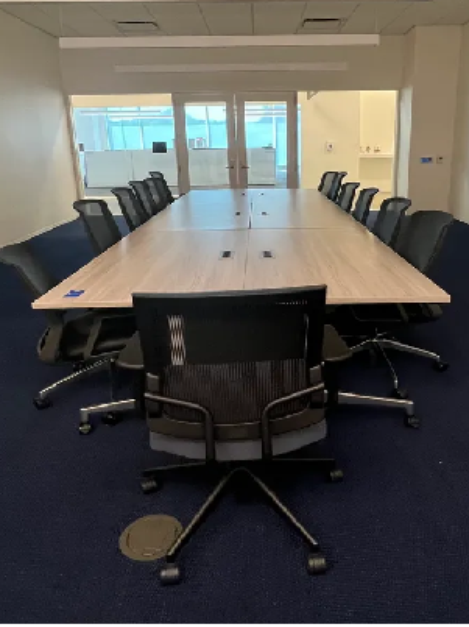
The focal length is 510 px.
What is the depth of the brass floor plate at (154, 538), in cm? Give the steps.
Edges: (119, 537), (178, 537)
Real size ≈ 21.3 cm
Size in the image = 178 - 119 = 59 px
Depth = focal length · real size / size in the image = 510 · 21.3 / 59 = 184.1 cm
